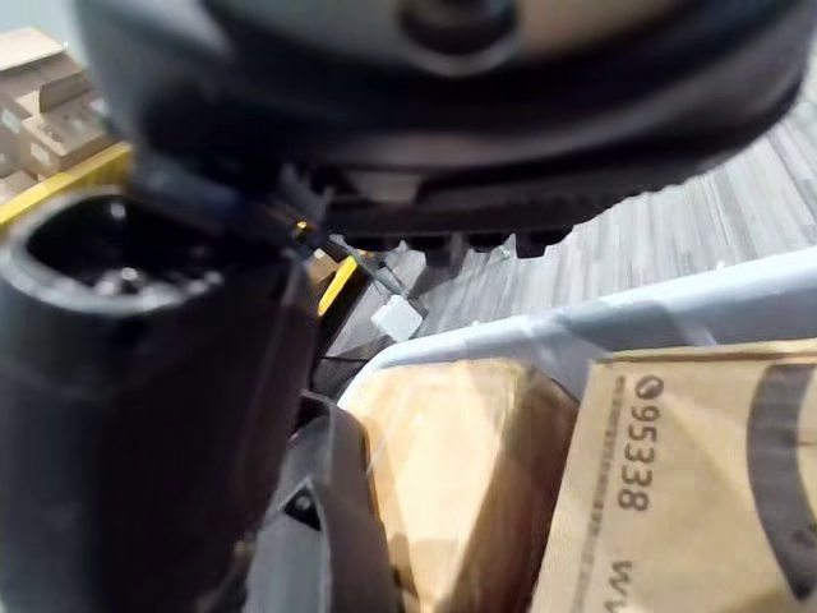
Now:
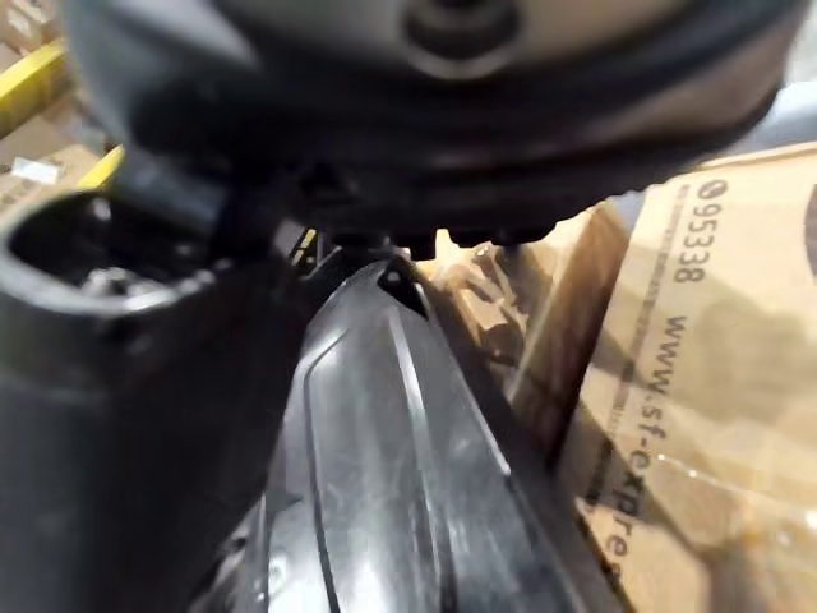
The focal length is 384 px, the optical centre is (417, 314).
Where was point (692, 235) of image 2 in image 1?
[626, 460]
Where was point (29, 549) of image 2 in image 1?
on the gripper
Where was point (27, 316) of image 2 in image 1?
on the gripper
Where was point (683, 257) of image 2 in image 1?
[619, 488]
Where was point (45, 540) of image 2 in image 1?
on the gripper
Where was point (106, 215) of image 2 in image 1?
on the gripper
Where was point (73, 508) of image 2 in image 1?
on the gripper
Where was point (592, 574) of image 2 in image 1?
out of view
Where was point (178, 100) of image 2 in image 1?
on the gripper
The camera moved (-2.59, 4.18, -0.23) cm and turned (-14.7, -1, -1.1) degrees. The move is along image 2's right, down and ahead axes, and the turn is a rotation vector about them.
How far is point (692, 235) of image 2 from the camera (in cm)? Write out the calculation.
Match in image 1: (626, 460)
Lens distortion: small
With the camera's turn undone = (626, 460) rotated by (14.7, 1, 1.1) degrees = (620, 360)
Disparity in y = 360 − 235 = 125 px
Pixels from centre = 360 − 314 = 46 px
Depth = (focal length × move down − pixels from centre × move ahead) / disparity = (384 × 4.18 − 46 × (-0.23)) / 125 = (1605.12 − (-10.58)) / 125 = 1615.7 / 125 = 12.9 cm
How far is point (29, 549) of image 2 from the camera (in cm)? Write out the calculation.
Match in image 1: it moves with the camera, so can't triangulate
Depth ≈ 4.2 cm
